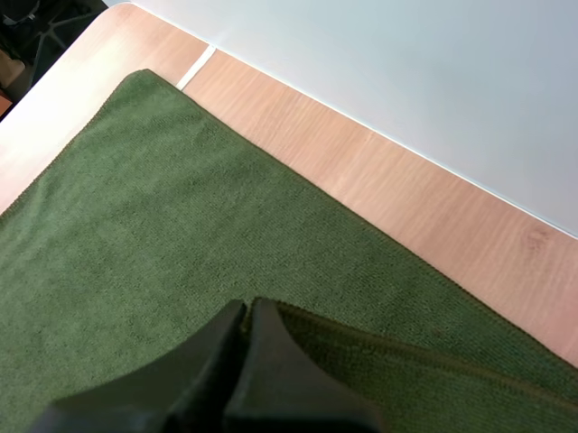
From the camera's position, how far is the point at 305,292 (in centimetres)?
24.0

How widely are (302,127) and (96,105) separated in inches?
10.26

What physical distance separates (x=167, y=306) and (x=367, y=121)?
8.33 inches

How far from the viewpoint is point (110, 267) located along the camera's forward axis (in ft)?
1.00

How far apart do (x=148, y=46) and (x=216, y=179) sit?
221 millimetres

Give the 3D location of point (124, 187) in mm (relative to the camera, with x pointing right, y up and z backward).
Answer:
(-161, 31, -333)

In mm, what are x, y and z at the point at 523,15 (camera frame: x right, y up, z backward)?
(75, 66, -113)

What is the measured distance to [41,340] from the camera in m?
0.31

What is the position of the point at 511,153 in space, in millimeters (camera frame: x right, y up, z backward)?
(112, 34, -177)

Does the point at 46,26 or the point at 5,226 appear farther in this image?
the point at 46,26

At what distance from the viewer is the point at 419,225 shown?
0.23 metres

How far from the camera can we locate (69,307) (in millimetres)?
307

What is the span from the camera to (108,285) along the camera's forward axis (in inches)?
11.81

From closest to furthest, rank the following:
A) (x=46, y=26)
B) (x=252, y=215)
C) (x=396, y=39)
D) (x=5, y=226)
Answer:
(x=396, y=39) → (x=252, y=215) → (x=5, y=226) → (x=46, y=26)

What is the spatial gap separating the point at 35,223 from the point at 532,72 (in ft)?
1.41

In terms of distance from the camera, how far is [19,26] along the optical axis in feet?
5.79

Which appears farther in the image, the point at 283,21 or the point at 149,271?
the point at 149,271

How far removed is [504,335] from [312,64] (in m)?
0.21

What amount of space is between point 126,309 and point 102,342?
0.03m

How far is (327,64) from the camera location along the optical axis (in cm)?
23.1

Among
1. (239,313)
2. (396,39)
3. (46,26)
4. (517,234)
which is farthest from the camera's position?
(46,26)

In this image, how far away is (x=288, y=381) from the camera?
0.206 feet

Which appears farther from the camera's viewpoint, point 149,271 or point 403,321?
point 149,271
